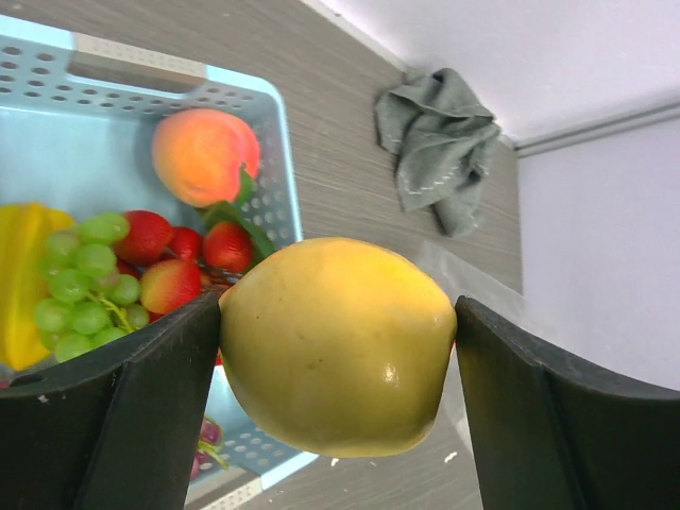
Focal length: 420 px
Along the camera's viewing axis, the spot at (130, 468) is 8 cm out.
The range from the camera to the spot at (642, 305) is 73 cm.
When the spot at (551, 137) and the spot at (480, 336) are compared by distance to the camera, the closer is the spot at (480, 336).
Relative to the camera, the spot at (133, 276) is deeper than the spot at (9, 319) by 4 cm.
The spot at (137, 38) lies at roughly 34 cm from the camera.
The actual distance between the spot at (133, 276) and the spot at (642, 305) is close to 82 cm.
